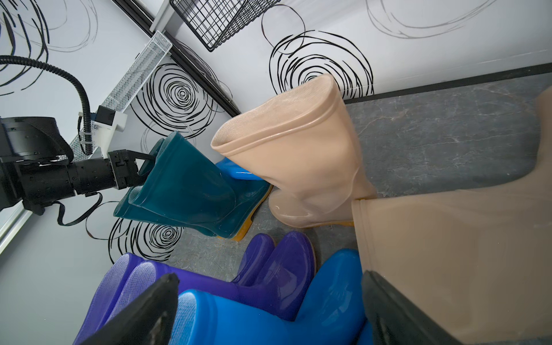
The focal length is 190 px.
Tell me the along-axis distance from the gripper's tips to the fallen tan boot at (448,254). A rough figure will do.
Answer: Roughly 9 centimeters.
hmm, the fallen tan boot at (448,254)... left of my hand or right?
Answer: Hmm, right.
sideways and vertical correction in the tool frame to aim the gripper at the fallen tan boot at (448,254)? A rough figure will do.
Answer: You'd move 19 centimeters to the right and 8 centimeters down.
